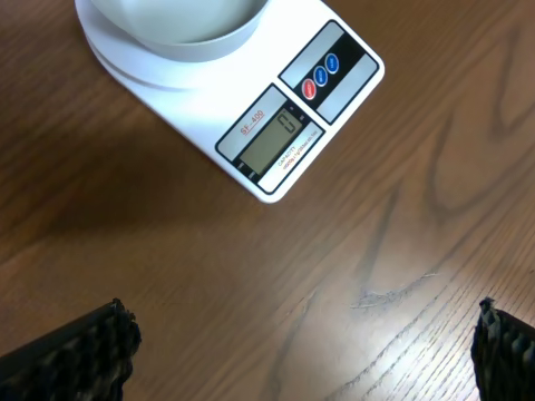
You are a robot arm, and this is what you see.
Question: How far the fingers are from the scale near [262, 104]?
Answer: Distance is 209 mm.

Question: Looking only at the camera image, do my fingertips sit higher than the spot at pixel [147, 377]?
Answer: Yes.

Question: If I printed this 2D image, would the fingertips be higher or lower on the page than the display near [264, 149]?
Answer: The fingertips are lower in the 2D image.

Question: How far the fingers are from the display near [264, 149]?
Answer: Distance is 193 mm.

